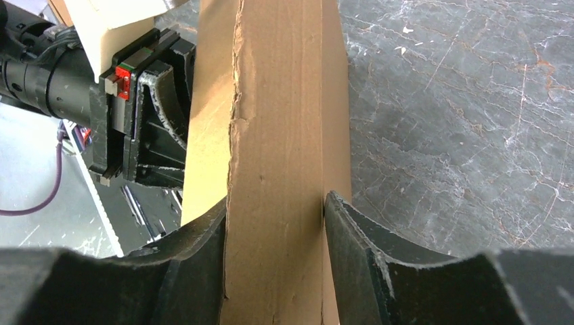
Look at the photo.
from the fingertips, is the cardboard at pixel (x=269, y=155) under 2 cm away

No

